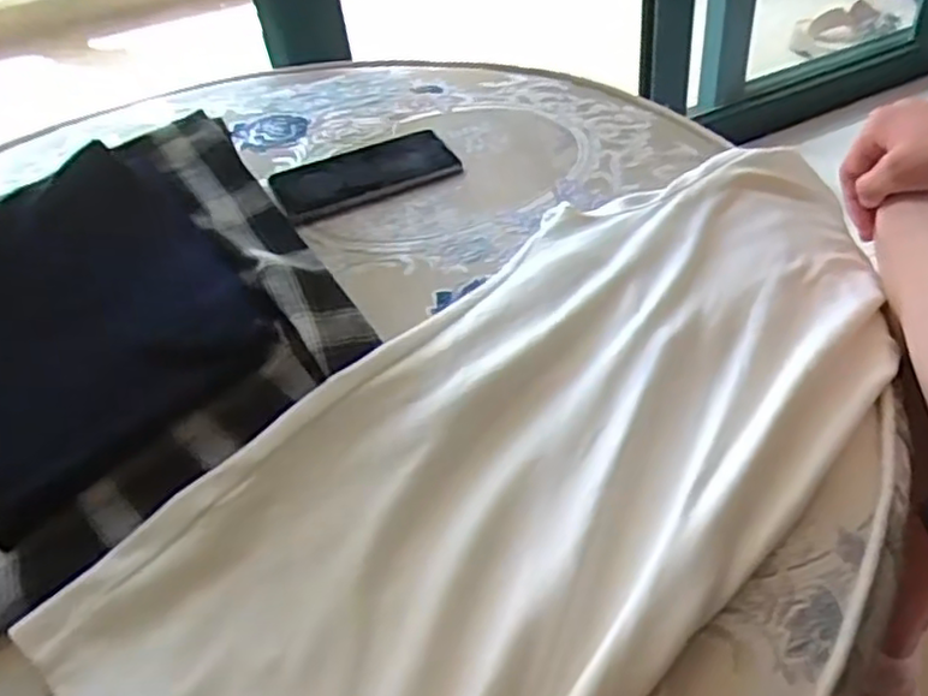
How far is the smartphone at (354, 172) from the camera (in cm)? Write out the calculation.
Edges: (278, 202), (448, 147)
Actual size parallel to the image plane ≈ 15.7 cm
Size in pixels = √((448 - 278)² + (202 - 147)²) = 179 px
Focal length ≈ 790 px
Depth = focal length · actual size / size in pixels = 790 · 15.7 / 179 = 69.3 cm
